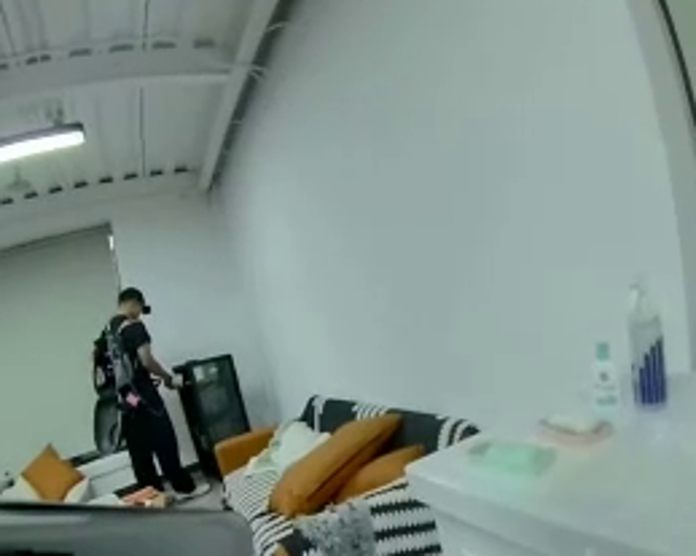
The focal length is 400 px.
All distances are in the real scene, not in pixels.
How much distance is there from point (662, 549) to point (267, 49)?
9.742 feet

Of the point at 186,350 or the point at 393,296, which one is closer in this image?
the point at 393,296

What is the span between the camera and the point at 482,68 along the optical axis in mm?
1014

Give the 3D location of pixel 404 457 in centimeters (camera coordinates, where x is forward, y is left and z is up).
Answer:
(121.1, -16.6, -57.6)

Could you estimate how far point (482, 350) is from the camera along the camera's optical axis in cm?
108.6

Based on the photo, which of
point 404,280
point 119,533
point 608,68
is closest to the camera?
point 119,533

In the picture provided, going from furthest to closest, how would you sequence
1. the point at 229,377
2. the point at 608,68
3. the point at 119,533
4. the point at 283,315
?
1. the point at 229,377
2. the point at 283,315
3. the point at 608,68
4. the point at 119,533

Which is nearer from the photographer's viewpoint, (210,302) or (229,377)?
(229,377)

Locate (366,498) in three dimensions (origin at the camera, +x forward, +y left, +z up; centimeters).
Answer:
(94.7, -2.7, -56.2)

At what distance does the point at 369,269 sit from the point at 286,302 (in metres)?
1.161

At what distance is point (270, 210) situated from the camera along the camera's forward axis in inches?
108.00

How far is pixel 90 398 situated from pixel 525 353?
393.2 cm

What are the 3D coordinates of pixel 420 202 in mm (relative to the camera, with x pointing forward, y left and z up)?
(1301, -221, 242)

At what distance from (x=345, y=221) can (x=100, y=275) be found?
3116mm

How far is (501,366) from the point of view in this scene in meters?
1.020

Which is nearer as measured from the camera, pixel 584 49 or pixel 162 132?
pixel 584 49

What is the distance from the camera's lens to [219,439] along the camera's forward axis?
3.141 metres

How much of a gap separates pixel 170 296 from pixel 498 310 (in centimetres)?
351.6

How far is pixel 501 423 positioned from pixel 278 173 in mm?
1992

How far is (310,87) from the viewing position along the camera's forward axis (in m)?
2.018

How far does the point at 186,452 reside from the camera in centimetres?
347.2

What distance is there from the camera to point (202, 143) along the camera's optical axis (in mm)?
3835

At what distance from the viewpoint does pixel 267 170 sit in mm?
2721
